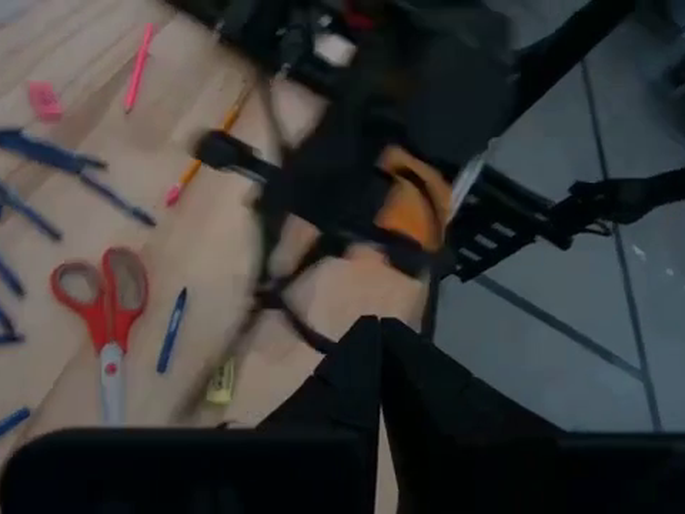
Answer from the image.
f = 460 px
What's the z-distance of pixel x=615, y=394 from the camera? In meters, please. 2.202 meters
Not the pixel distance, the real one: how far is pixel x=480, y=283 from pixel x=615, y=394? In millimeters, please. 873 millimeters
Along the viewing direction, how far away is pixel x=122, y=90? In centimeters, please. 54.9 centimeters
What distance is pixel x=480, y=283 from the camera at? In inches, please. 83.7 inches
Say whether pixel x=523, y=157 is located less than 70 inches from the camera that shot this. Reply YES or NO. NO
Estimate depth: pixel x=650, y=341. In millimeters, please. 2573 millimeters
